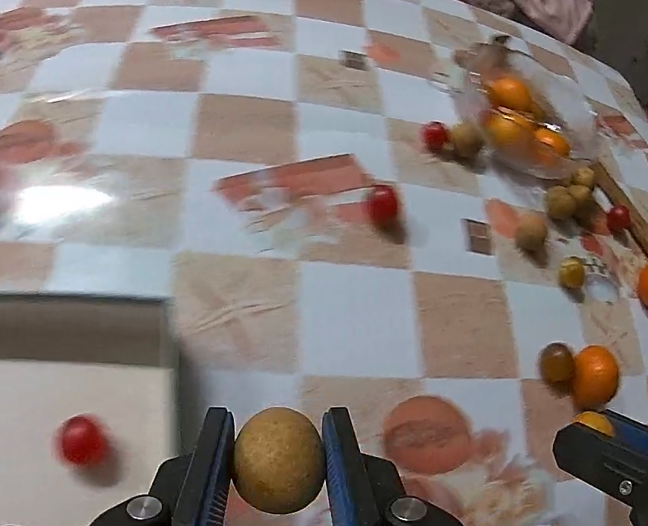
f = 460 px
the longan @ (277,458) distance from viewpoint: 10 centimeters
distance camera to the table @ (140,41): 31 centimeters
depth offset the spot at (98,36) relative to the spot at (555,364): 7 centimeters
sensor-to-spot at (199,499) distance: 8 centimeters
